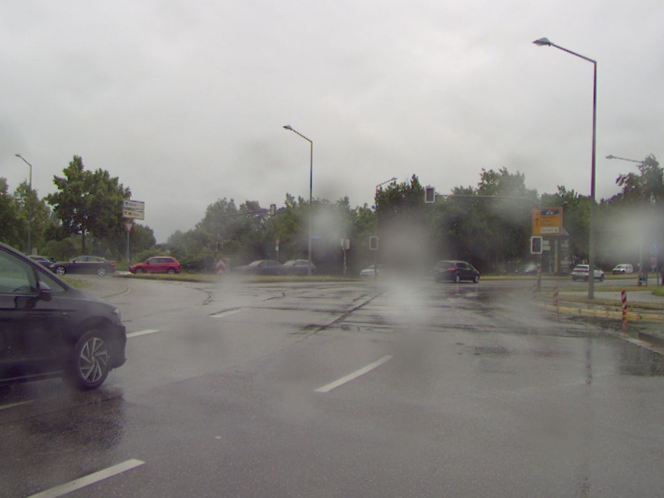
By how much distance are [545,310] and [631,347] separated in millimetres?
12124

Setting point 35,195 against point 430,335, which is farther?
point 35,195

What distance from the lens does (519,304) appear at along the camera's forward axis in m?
27.1

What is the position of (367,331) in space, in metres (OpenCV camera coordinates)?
(0.60, 1.42, 12.18)

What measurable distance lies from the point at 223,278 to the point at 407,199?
42969 millimetres

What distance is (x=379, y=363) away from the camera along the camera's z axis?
8.95 m

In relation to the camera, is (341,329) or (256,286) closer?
(341,329)

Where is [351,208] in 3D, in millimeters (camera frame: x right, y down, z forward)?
(1790, -3952, 68914)

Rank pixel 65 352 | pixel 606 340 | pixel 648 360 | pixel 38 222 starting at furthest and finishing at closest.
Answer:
pixel 38 222, pixel 606 340, pixel 648 360, pixel 65 352

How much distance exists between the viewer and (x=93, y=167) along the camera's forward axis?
5895cm

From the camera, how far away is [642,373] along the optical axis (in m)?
12.0

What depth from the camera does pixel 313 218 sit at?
6951 centimetres

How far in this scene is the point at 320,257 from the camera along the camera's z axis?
75.5 m

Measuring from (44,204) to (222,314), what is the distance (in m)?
42.5

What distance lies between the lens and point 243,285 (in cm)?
3560

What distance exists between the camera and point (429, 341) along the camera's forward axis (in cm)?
1161

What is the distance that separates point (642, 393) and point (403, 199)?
6623 cm

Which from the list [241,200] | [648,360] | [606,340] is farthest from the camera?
[241,200]

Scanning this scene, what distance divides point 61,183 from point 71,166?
1732 mm

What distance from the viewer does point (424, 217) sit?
7940 centimetres

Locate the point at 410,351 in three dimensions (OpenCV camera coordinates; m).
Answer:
(1.12, 1.46, 10.15)

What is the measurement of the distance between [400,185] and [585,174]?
37219mm

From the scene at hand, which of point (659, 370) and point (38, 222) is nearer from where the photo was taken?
point (659, 370)
